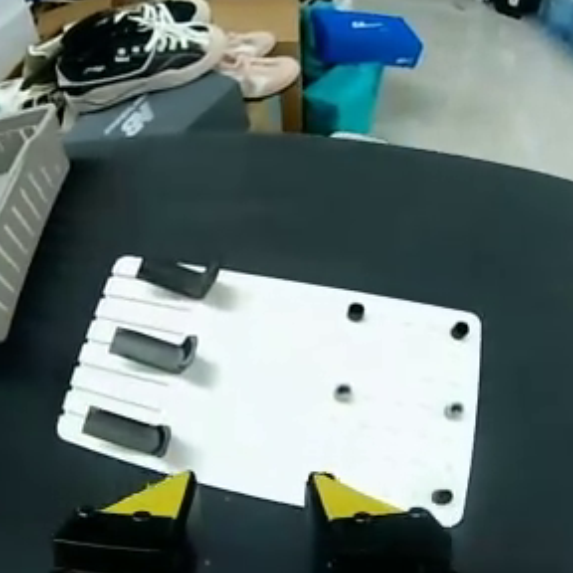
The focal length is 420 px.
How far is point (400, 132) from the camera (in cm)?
140.8
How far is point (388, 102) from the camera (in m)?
1.483
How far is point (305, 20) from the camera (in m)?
1.094
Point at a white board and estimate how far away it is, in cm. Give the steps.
Location: (255, 416)
Opposite edges: (256, 496), (292, 280)
Size in pixels = √((292 − 256)² + (496 − 280)²) = 219 px
Actual size ≈ 15.9 cm
Distance = focal length × actual size / size in pixels = 420 × 15.9 / 219 = 30.5 cm
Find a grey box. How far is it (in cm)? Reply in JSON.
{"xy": [211, 102], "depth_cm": 62.3}
